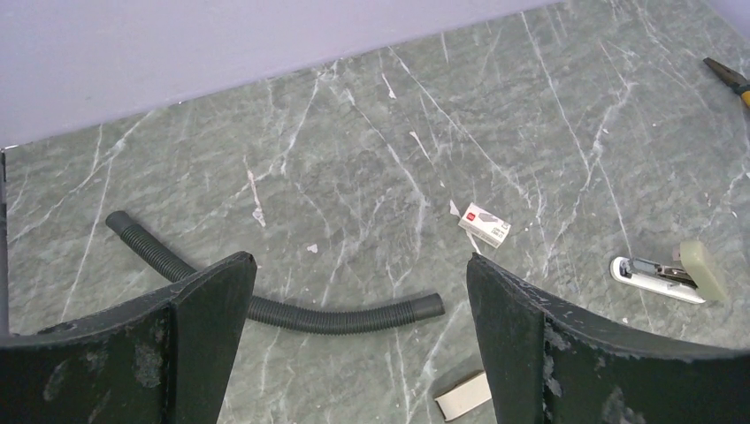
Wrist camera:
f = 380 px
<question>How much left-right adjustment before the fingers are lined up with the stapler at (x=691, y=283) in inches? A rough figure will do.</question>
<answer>Right: 14 inches.</answer>
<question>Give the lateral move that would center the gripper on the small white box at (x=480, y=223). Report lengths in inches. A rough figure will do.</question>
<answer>Right: 5 inches.</answer>
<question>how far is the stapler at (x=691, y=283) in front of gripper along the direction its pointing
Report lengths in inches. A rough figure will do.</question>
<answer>5 inches.</answer>
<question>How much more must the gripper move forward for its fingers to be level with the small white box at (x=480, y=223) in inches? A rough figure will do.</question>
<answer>8 inches.</answer>
